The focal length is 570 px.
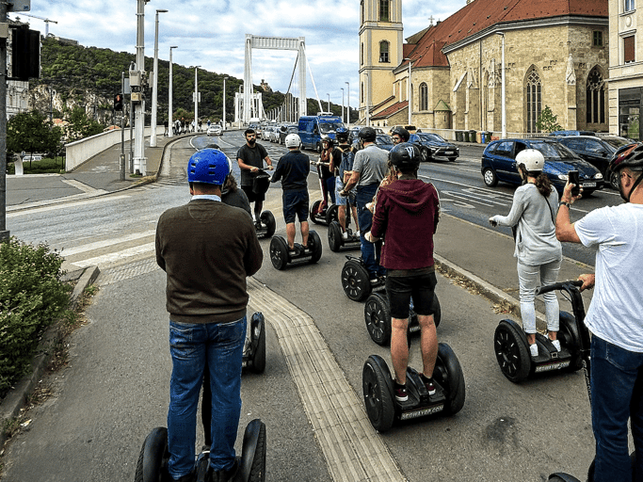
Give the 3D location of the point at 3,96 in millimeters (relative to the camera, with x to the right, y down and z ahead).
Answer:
(-5031, -2286, 8981)

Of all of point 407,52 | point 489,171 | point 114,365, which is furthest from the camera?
point 407,52

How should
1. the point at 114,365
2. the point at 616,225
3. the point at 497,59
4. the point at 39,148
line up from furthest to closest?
the point at 497,59
the point at 39,148
the point at 114,365
the point at 616,225

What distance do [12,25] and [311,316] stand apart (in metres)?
6.59

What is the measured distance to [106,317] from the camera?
652 cm

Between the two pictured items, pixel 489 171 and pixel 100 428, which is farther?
pixel 489 171

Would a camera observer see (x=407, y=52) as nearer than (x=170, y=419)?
No

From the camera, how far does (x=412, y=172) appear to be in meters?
3.93

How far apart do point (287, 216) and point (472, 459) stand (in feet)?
16.7

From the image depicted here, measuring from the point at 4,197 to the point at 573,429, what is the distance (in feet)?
29.4

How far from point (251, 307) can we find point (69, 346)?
2.00 m

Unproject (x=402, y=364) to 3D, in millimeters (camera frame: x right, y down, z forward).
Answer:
(538, 822, 3764)

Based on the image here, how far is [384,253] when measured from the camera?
3.90 m

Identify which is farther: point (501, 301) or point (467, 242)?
point (467, 242)

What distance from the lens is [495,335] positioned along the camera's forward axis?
477 cm

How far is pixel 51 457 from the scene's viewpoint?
3655 millimetres

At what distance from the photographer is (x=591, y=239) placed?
2.56 m

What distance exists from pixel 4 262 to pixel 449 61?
6226 cm

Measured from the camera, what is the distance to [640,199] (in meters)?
2.50

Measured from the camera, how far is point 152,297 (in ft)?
23.9

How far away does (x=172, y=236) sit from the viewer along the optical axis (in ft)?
9.35

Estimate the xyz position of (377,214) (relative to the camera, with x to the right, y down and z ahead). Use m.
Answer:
(0.39, -0.19, 3.91)

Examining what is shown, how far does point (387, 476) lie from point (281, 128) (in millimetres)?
47170
